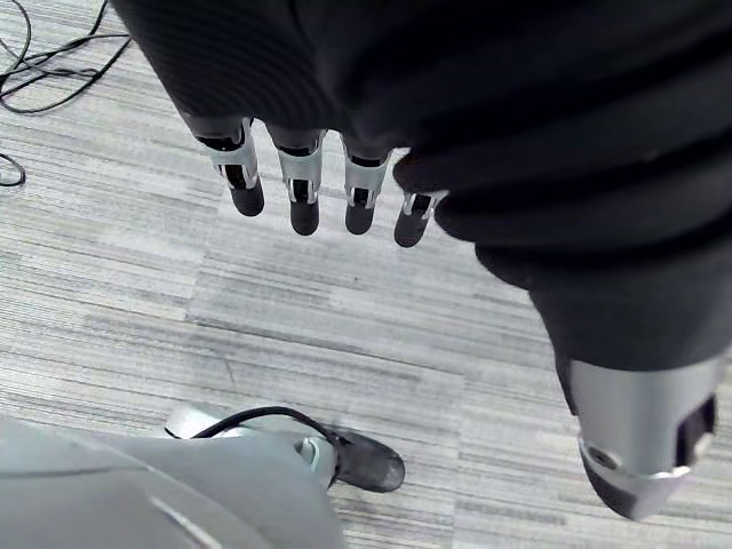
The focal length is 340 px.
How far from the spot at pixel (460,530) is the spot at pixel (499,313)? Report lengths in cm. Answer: Around 34.4 cm.
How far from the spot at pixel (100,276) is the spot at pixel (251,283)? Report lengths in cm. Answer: Around 22.8 cm.
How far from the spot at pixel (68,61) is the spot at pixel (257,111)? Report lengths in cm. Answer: Around 90.2 cm.
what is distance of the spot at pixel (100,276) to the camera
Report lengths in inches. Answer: 21.4 in or so.
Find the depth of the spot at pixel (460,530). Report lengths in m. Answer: I'd say 0.514 m.
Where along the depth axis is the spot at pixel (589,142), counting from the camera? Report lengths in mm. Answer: 68 mm.
